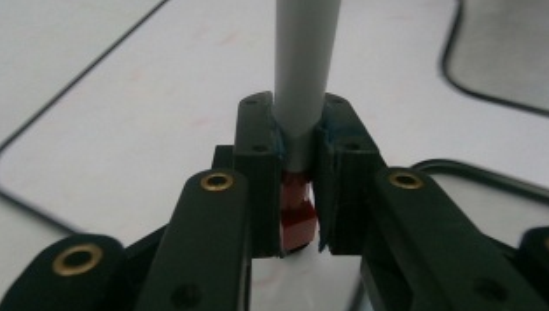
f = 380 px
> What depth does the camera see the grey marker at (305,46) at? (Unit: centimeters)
Looks like 7.9 cm.
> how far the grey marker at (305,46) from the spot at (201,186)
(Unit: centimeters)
Just about 3.6 cm.
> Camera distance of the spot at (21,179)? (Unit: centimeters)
That's 15.2 cm.
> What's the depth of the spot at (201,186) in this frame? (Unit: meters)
The depth is 0.074 m.
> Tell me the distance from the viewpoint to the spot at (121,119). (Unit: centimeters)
It's roughly 16.8 cm from the lens.
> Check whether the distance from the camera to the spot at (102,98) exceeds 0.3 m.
No
